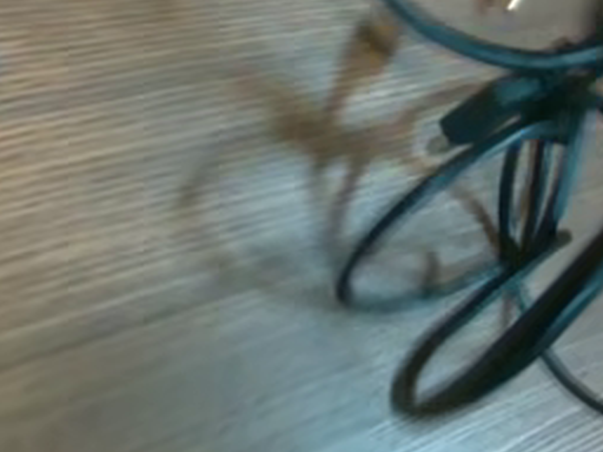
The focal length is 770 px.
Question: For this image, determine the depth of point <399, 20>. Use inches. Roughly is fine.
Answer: 11

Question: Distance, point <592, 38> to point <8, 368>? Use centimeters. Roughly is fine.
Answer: 28

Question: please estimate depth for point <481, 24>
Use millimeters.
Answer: 316

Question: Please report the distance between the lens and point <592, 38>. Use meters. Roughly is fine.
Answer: 0.35

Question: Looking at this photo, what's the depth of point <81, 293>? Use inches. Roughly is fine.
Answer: 9

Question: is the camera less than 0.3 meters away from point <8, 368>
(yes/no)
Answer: yes

